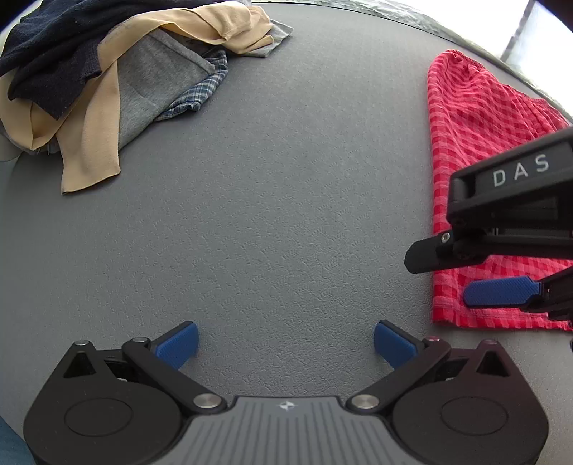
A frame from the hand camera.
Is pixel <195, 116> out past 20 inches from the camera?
no
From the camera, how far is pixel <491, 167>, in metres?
0.068 metres
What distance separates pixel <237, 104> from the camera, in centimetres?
20.9 centimetres
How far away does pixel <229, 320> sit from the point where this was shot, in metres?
0.148 metres
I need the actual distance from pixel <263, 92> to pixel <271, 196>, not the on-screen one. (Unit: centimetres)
12.2 centimetres
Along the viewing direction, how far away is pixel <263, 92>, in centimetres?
21.5 centimetres
